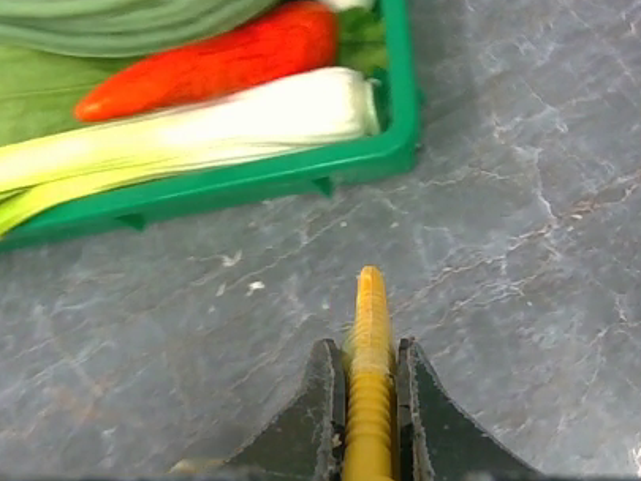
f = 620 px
What's the distance from my viewpoint to pixel x=513, y=402?
Answer:
0.297 metres
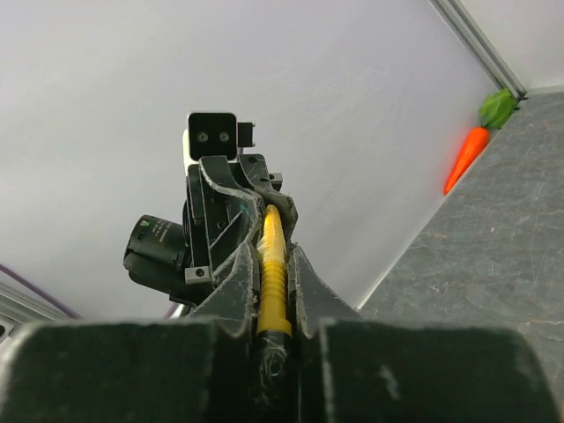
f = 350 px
What's the distance from my viewpoint to pixel x=546, y=251?
Answer:
0.524 metres
